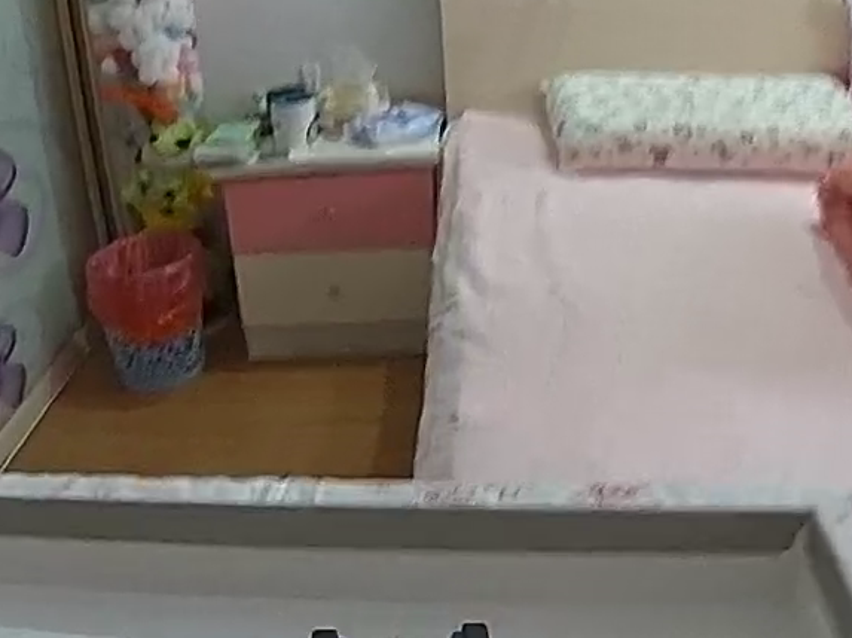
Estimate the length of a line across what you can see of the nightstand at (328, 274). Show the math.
Actual size ≈ 45.5 cm
Endpoints: (325, 144), (331, 356)
Size in pixels = sqrt((331 - 325)^2 + (356 - 144)^2) = 212 px
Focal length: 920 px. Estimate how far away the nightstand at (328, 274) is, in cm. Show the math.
Distance from the camera = focal length * actual size / size in pixels = 920 * 45.5 / 212 = 197.5 cm
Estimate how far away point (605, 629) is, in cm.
24.6
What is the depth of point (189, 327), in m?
1.908
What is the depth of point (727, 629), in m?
0.239
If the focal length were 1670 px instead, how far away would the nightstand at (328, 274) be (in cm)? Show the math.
Distance from the camera = focal length * actual size / size in pixels = 1670 * 45.5 / 212 = 358.4 cm
